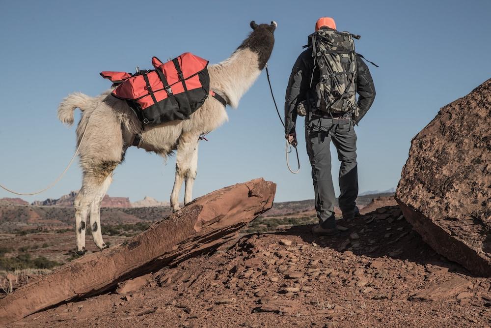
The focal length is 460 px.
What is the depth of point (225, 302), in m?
5.086
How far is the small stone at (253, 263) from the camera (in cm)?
616.0
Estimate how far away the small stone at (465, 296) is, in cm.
460.2
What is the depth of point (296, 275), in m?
5.574
